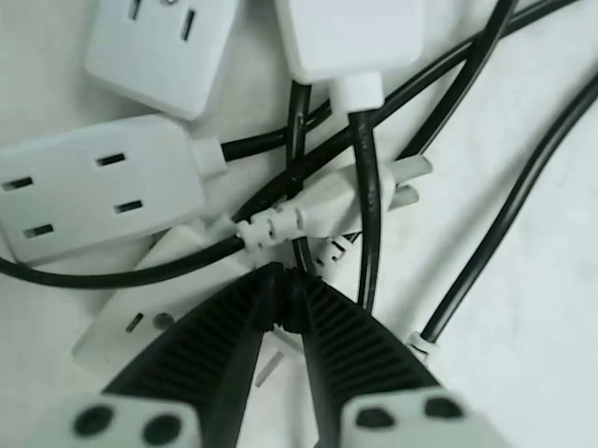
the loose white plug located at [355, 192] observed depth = 10.8 centimetres.
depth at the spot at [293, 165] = 11.5 centimetres.
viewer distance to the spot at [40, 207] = 10.2 centimetres.
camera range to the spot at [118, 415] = 7.1 centimetres.
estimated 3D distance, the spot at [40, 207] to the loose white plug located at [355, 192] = 7.7 centimetres.
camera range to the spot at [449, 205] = 12.6 centimetres.
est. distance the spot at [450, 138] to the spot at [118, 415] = 10.5 centimetres.
